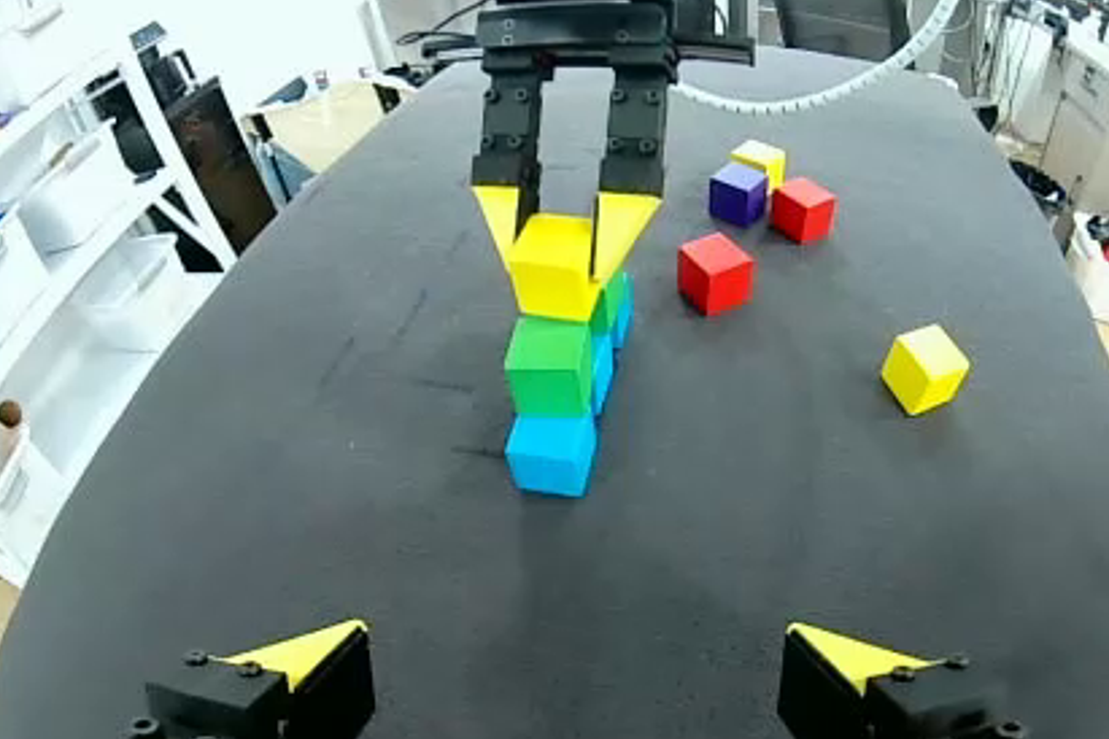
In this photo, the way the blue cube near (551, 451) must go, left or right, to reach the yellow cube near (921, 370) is right.
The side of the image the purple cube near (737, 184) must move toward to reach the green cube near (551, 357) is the left.
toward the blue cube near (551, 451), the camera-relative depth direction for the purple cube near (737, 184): closer
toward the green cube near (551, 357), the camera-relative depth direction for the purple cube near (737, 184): closer
